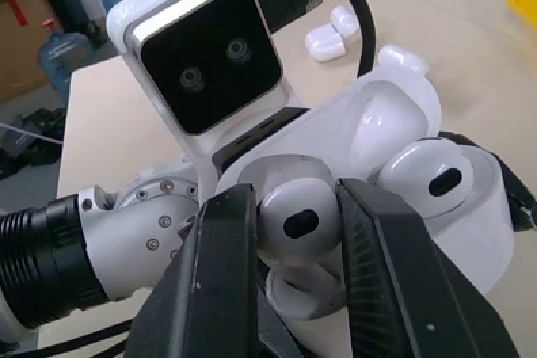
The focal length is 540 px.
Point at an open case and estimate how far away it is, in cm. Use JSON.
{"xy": [460, 228], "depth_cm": 12.7}
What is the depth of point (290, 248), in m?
0.101
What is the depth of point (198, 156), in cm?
19.8
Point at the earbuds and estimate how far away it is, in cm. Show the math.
Position in the image: (296, 228)
Edges: (296, 180), (303, 265)
Span in pixels = √((303 - 296)² + (265 - 180)²) = 85 px
Actual span ≈ 1.7 cm
Depth = focal length · actual span / span in pixels = 540 · 1.7 / 85 = 10.8 cm
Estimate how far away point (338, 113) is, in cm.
12.4
